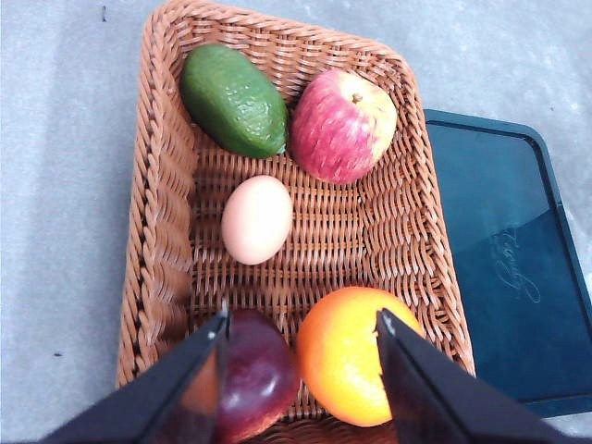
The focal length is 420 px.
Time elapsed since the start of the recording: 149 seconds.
I want to know how far the basket at (158, 213) is from the camera. Report lengths in centimeters.

22.8 centimetres.

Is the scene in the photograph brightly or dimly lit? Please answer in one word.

Brightly

How much farther than pixel (55, 81) is pixel (492, 43) from the camera? Report lengths in centimeters.

19.5 centimetres.

At what distance from the camera does the egg at (256, 219) appear? Report lengths in centimeters.

25.6 centimetres.

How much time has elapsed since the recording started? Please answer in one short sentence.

The elapsed time is 149 seconds.

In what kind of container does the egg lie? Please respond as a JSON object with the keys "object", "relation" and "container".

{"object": "egg", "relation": "in", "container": "wicker basket"}

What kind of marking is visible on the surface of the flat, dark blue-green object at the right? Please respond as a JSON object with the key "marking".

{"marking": "cursive script"}

